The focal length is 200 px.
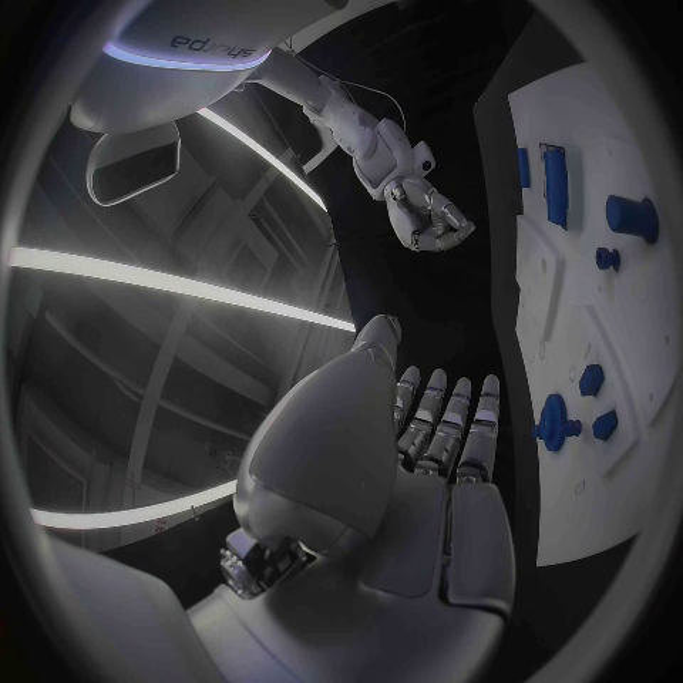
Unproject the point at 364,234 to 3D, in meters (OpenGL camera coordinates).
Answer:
(0.172, 0.722, -1.509)

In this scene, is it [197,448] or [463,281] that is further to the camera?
[197,448]

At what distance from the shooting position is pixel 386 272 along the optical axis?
1.538 meters

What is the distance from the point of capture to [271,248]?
3.136 metres

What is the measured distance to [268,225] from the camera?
298.9 centimetres

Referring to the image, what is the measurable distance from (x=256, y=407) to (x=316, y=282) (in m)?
2.587

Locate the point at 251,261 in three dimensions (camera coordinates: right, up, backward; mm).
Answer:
(-1476, 1051, -2803)

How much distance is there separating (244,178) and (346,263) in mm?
1964

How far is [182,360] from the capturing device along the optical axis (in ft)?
6.025

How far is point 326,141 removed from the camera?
1.081 metres

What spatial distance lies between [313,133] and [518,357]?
1522 millimetres

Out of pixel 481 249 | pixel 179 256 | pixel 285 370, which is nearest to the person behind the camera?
pixel 481 249

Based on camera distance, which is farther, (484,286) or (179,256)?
(179,256)

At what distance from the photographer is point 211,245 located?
2.058 metres

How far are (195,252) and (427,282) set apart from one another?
2670 mm

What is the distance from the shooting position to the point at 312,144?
1.124 m

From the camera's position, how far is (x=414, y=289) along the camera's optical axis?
1390 millimetres
